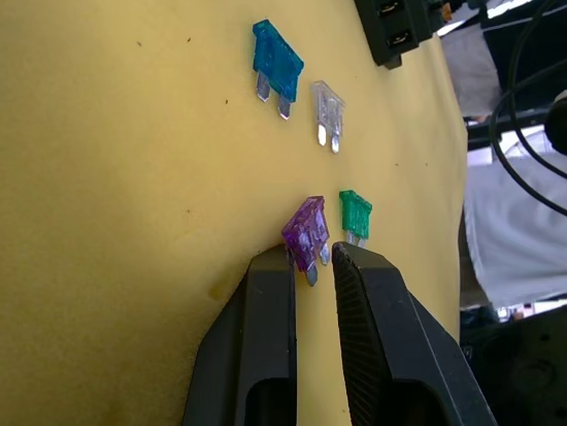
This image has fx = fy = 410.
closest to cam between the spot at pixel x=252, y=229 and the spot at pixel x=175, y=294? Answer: the spot at pixel x=175, y=294
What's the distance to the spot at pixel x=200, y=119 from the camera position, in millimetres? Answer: 81 millimetres
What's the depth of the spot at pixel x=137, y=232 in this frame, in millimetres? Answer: 63 millimetres
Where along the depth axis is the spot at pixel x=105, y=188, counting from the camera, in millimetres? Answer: 60 millimetres
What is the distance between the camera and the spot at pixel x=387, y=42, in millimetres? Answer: 205 millimetres
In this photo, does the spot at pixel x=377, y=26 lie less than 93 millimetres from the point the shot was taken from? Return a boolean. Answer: false
